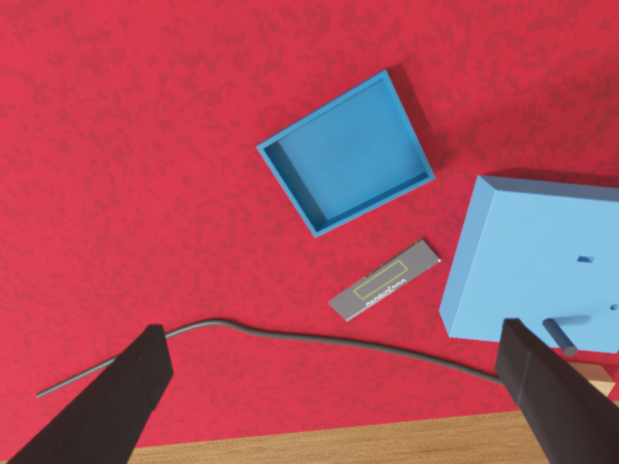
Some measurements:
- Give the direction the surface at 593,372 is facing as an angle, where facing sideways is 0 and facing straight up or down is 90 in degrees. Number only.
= 0
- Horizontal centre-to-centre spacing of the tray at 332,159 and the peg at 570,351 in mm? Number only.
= 174
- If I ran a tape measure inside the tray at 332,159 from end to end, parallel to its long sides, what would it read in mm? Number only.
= 80
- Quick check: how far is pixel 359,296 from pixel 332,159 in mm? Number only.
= 108
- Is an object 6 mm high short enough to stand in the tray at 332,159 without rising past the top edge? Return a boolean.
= True
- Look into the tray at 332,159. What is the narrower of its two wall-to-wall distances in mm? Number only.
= 64
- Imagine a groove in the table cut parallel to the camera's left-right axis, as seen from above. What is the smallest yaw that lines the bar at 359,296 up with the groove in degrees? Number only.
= 43
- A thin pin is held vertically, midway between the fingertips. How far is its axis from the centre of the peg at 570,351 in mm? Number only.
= 165
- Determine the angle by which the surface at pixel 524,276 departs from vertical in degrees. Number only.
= 90
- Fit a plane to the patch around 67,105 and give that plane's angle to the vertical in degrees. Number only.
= 90
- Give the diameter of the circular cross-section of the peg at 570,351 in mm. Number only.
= 8
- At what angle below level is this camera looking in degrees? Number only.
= 63
